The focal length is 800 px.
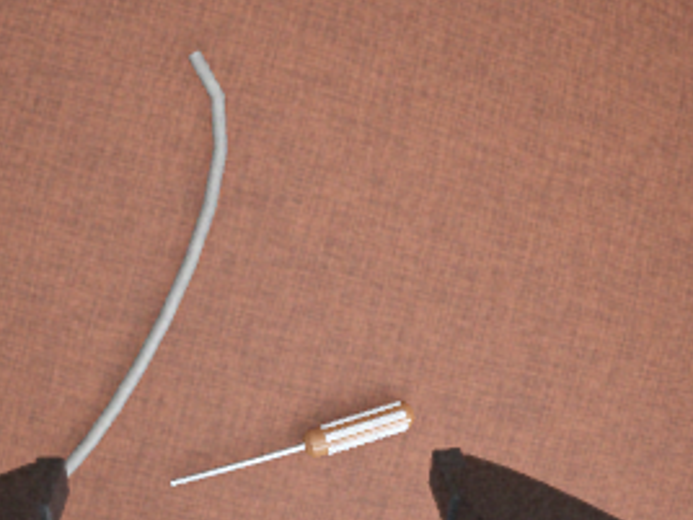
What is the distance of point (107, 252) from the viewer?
357 millimetres

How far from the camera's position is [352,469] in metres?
0.387

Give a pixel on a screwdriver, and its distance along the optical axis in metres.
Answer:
(332, 435), 0.369 metres

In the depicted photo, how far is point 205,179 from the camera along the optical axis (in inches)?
14.46

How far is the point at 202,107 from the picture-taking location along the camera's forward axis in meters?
0.366
